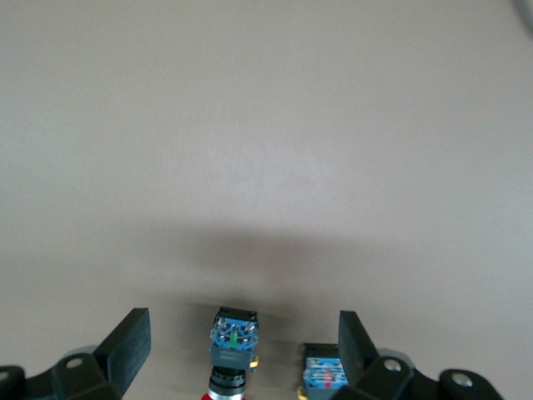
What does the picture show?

It shows a robot gripper's black fingers and some small blue-faced devices at the bottom edge, in front of a mostly bare, pale grey surface.

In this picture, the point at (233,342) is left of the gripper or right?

Left

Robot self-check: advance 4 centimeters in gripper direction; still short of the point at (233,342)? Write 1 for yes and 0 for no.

1

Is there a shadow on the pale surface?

Yes, there is a soft shadow on it.

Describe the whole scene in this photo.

A plain, pale grey surface fills most of the view, with a soft shadow toward the lower middle. Black gripper parts reach in from the bottom left and bottom right corners. Between and beside them are small devices with blue, patterned faces, partly cut off or hidden.

